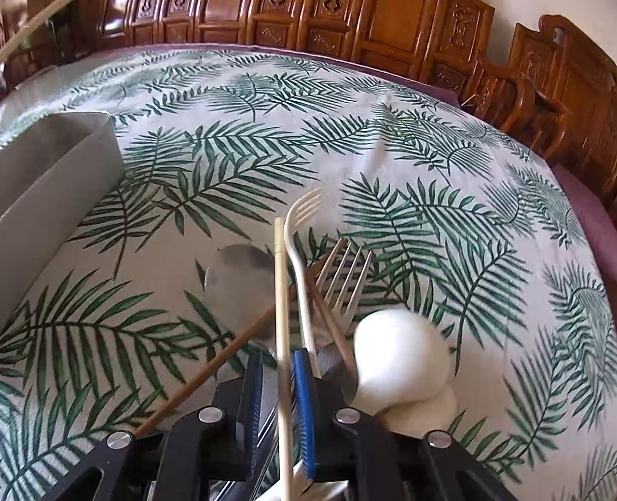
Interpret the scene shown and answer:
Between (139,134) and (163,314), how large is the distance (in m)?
0.212

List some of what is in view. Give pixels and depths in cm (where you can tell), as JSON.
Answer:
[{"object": "white plastic fork", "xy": [300, 277], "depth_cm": 15.1}, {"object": "metal spoon", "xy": [239, 274], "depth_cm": 14.8}, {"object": "brown chopstick", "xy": [207, 375], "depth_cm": 12.3}, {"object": "grey bin", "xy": [9, 221]}, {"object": "metal fork", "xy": [342, 277], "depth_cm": 16.9}, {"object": "palm-leaf cloth", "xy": [231, 118], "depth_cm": 28.4}]

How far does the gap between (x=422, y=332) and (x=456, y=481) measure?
8.0cm

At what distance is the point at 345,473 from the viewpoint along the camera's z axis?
0.059 metres

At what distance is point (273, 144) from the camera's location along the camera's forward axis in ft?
0.844

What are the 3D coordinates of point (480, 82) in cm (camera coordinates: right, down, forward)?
(58.7, -58.1, 76.0)

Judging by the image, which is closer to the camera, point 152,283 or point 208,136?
point 152,283

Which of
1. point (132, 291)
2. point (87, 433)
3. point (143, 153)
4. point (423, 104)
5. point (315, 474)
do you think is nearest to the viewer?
point (315, 474)

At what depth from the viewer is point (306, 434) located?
0.069 metres

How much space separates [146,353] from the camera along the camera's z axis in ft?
0.411

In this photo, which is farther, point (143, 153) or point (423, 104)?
point (423, 104)

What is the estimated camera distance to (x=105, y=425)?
0.097m

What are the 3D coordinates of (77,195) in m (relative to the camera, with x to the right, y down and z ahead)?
(-0.159, -0.045, 0.160)

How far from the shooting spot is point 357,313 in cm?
16.0

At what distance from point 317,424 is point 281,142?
0.796ft

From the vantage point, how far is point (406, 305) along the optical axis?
0.169m

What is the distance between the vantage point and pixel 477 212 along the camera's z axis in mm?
248

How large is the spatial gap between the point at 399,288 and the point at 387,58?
43.27 inches
